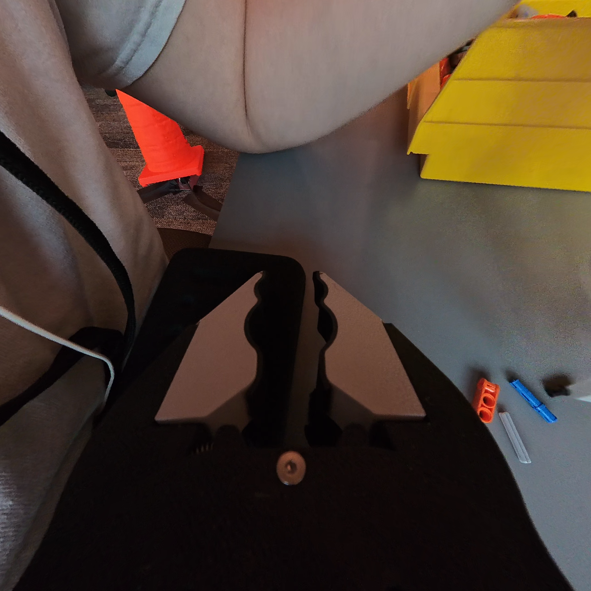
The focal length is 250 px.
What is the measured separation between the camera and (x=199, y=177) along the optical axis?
1.251 m

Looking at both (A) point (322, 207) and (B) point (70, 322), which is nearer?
(B) point (70, 322)

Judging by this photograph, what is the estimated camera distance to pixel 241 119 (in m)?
0.199

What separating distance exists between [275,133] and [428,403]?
21.9 centimetres

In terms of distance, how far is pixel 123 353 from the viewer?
14.1cm

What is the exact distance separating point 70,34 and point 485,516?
26.3 cm

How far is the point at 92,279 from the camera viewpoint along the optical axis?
5.10 inches

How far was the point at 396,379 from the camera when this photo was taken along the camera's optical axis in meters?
0.073

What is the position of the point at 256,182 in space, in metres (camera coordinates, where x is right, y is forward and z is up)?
(-0.036, 0.231, 0.105)

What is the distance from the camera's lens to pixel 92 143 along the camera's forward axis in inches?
5.14

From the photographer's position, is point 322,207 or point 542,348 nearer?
point 542,348

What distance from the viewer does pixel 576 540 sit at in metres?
0.114

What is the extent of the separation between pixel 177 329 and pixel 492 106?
0.785 ft

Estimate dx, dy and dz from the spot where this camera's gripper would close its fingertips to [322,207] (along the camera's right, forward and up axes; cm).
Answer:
(2.5, 6.0, 6.2)

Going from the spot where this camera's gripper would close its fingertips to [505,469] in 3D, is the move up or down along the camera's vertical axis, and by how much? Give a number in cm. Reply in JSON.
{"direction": "down", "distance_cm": 5.1}

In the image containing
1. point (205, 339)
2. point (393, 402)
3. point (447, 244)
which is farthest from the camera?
point (447, 244)

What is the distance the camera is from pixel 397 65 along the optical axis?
0.147 metres

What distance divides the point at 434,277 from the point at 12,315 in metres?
0.218

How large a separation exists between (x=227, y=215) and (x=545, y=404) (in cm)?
25.1

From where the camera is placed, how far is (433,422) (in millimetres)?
62

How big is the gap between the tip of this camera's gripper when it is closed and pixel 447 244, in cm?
12.4

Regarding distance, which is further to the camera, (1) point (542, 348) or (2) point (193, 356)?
(1) point (542, 348)

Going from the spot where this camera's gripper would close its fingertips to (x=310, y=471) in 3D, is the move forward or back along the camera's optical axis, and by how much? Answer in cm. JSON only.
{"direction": "back", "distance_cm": 10.3}

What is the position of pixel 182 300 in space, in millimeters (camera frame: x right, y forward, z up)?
(-73, 162, -3)

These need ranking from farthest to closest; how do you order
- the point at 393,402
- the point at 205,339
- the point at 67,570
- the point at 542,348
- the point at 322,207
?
1. the point at 322,207
2. the point at 542,348
3. the point at 205,339
4. the point at 393,402
5. the point at 67,570

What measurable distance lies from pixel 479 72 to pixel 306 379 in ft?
0.664

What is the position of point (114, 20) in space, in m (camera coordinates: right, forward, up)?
(-0.101, 0.138, 0.153)
